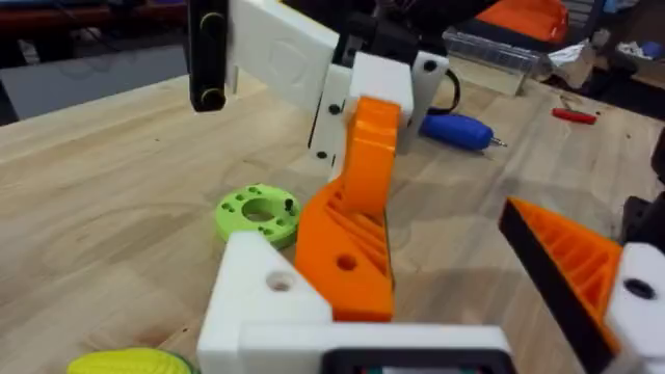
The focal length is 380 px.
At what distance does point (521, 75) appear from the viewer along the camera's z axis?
2.498 ft

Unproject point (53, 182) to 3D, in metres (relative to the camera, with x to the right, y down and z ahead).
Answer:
(-0.308, -0.009, 0.422)

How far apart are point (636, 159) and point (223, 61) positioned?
0.687 meters

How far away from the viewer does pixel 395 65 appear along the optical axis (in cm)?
20.8

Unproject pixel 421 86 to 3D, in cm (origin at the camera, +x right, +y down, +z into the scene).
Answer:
(5.5, -6.3, 22.8)

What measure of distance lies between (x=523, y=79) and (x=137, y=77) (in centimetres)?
136.8

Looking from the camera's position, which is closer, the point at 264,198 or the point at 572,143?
the point at 264,198

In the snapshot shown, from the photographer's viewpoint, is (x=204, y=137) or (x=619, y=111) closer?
(x=204, y=137)

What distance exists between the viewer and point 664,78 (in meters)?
1.218

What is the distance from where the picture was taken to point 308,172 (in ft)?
1.610

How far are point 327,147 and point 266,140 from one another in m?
0.298

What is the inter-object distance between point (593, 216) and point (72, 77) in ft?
5.129

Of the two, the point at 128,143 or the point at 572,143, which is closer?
the point at 128,143

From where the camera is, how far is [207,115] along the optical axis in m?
0.578

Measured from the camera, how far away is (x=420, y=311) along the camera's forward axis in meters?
0.344

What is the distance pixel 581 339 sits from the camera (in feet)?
0.381

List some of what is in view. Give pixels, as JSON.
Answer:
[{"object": "lime-green ring", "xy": [258, 212]}, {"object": "white block", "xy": [268, 301]}]

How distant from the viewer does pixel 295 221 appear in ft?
1.271
